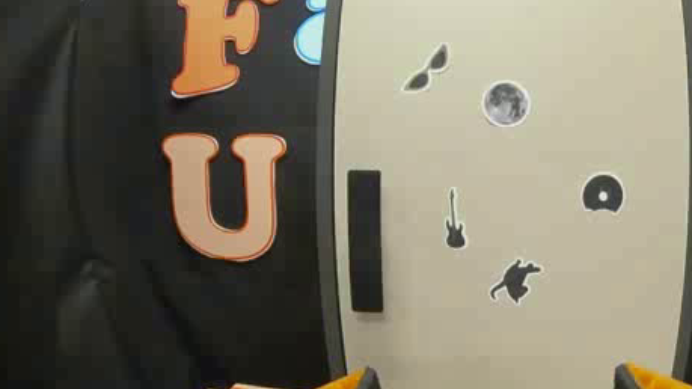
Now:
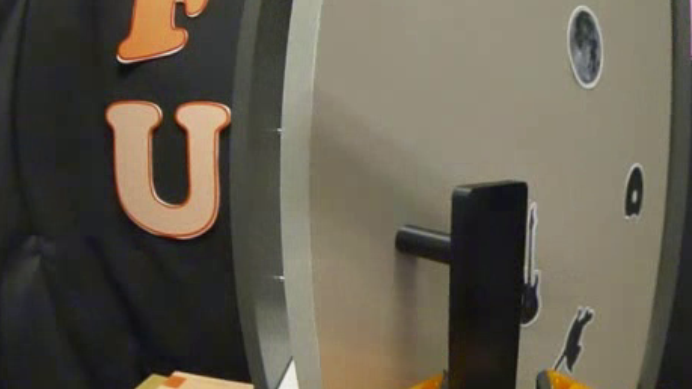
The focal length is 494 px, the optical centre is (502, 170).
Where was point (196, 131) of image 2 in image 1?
[253, 161]
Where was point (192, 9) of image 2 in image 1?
[241, 47]
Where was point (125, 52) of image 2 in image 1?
[179, 87]
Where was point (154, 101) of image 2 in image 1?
[210, 133]
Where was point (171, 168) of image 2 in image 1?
[228, 195]
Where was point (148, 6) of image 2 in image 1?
[198, 43]
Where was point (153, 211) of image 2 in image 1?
[210, 236]
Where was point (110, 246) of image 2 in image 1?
[166, 269]
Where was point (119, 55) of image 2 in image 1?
[173, 89]
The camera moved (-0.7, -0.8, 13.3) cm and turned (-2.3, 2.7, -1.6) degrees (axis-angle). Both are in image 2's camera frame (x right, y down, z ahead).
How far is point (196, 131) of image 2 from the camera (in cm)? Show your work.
In image 1: (253, 161)
Lens distortion: too large to triangulate
Estimated depth ≈ 77.8 cm
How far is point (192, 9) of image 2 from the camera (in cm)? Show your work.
In image 1: (241, 47)
Lens distortion: too large to triangulate
Estimated depth ≈ 76.8 cm
